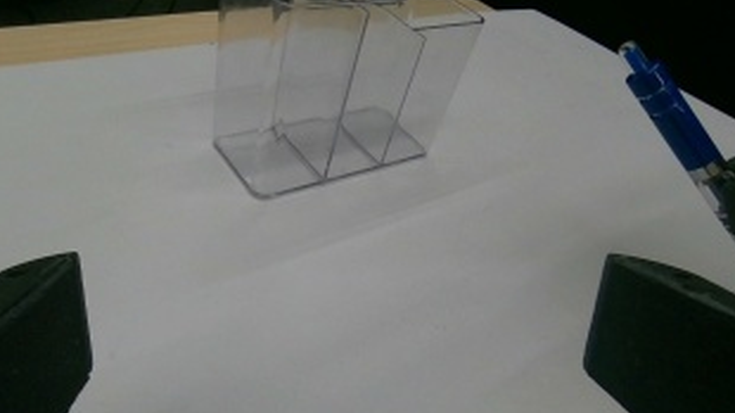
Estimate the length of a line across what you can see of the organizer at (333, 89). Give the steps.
Actual size ≈ 13.1 cm
Opposite edges: (216, 90), (451, 90)
Size in the image = 451 - 216 = 235 px
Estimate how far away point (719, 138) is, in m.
0.42
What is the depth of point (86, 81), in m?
0.33
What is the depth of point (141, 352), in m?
0.20
